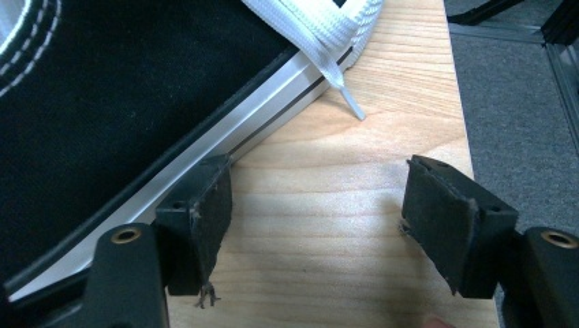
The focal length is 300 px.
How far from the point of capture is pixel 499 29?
108.2cm

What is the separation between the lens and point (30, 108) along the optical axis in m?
0.06

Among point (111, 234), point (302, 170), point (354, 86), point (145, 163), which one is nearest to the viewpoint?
point (111, 234)

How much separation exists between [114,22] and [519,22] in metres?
1.45

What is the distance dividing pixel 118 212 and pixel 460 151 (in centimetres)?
12.6

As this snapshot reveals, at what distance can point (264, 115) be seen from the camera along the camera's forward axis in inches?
4.25

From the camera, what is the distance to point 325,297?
0.09 meters

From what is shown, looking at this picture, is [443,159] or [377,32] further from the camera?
[377,32]

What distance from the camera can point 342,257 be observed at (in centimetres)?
10.0

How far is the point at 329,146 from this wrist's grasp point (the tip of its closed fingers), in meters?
0.02

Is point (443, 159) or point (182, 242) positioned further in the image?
point (443, 159)

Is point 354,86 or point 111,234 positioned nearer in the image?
point 111,234

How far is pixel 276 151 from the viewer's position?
0.397 feet

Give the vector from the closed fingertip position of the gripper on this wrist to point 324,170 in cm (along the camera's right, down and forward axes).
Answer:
(0.5, -0.4, 0.4)

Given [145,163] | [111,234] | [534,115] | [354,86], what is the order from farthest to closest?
[534,115] → [354,86] → [145,163] → [111,234]

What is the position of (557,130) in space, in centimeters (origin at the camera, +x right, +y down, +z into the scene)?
(78.7, -9.7, 86.3)

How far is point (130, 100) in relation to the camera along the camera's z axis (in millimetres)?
76

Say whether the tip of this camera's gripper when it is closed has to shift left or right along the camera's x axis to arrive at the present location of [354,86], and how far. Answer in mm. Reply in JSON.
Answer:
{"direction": "right", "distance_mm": 21}

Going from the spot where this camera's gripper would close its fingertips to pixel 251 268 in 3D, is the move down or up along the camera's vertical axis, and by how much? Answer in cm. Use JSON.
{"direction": "down", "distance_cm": 2.8}

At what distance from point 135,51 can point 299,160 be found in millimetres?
68

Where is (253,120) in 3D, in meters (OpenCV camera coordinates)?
(-0.013, -0.015, 0.105)

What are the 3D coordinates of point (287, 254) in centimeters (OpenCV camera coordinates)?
(-0.1, 3.1, 10.1)

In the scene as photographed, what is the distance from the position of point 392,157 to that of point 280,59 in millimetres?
58

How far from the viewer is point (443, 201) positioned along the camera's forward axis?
0.07 metres

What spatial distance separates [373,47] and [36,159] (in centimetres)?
14.3

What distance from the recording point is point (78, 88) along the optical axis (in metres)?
0.07
